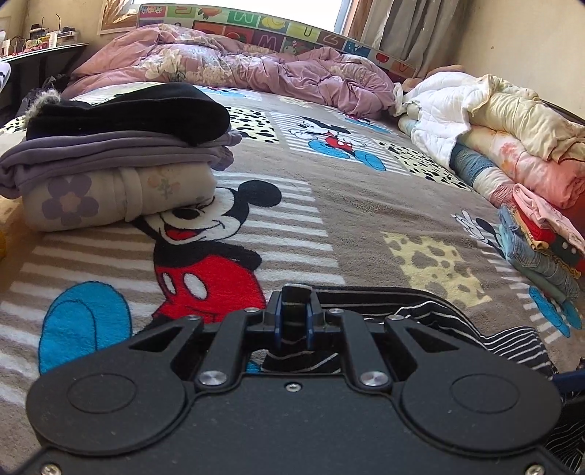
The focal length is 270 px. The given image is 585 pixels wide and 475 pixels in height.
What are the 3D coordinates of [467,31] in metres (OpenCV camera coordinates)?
(1.248, -1.469, 1.237)

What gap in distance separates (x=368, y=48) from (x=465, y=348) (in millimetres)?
1778

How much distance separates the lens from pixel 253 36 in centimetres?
121.0

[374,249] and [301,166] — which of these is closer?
[374,249]

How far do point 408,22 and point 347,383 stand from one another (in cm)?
192.7

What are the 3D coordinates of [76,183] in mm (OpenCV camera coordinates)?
(-192, -45, 181)

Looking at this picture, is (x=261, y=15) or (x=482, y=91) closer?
(x=482, y=91)

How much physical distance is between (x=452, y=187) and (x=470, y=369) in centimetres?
73.8

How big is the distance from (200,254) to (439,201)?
0.500 metres

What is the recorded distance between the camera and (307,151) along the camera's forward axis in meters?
0.532

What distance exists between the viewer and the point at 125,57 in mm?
876

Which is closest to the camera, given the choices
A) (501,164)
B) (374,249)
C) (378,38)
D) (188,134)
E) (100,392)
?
(100,392)

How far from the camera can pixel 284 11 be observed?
3.991 feet

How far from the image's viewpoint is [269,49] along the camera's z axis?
49.82 inches

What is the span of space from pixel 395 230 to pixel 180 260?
0.279m

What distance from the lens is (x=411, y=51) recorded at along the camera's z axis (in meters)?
1.355

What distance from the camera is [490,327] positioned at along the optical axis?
24.7 cm

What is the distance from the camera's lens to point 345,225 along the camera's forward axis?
0.332 meters

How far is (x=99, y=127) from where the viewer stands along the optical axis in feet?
0.640

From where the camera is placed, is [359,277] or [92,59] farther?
[92,59]

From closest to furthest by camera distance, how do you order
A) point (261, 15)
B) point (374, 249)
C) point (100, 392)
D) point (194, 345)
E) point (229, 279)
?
point (100, 392), point (194, 345), point (229, 279), point (374, 249), point (261, 15)

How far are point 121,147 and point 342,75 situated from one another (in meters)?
1.319

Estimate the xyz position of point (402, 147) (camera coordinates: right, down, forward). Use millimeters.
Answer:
(390, -317, 890)
